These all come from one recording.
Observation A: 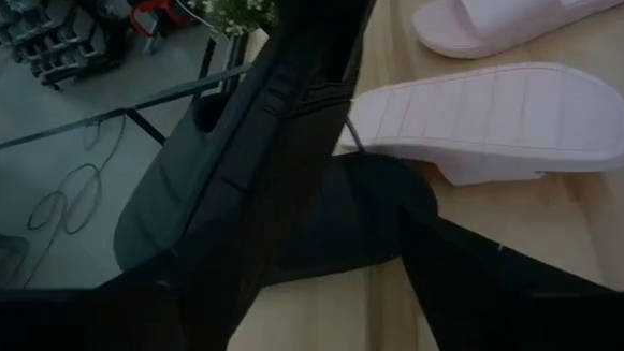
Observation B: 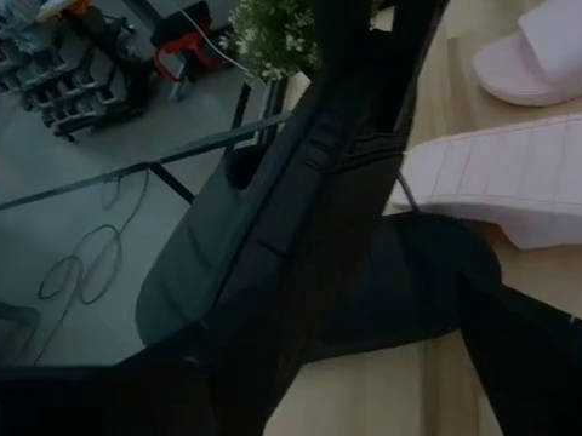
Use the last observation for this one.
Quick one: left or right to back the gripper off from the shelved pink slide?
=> left
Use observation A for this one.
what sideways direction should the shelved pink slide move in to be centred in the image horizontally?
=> left
